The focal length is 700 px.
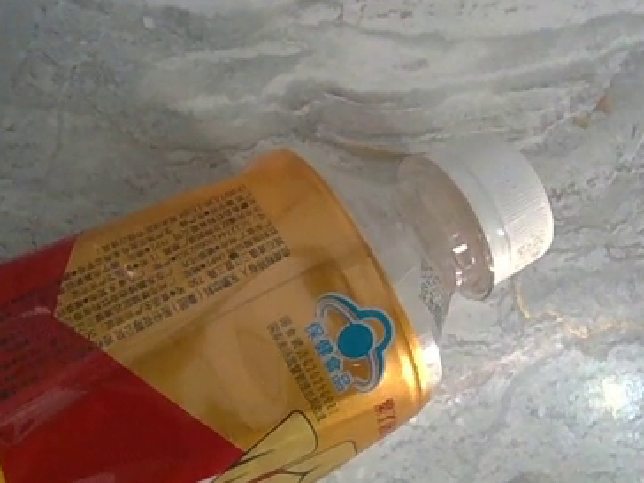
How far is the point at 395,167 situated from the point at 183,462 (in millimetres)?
91

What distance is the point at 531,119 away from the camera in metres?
0.17

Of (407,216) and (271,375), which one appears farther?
(407,216)

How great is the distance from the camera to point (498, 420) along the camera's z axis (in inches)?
7.06

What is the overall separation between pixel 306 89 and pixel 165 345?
81 millimetres

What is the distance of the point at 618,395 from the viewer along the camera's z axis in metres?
0.19

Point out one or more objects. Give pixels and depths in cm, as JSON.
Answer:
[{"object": "plastic bottle", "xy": [170, 363], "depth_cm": 10.3}]

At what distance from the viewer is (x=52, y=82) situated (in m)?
0.15

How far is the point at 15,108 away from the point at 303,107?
6.3 centimetres

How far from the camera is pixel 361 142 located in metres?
0.17

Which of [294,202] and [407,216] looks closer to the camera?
[294,202]

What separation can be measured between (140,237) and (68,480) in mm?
37

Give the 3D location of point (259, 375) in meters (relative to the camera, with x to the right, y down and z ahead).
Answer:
(-0.010, 0.020, 0.106)

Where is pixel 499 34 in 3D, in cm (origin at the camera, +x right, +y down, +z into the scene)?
(4.4, -5.2, 17.1)

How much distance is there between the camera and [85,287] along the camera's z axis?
105 millimetres

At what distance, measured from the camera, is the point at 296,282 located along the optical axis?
4.31 inches

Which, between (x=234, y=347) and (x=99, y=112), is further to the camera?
(x=99, y=112)

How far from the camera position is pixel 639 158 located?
0.18 m
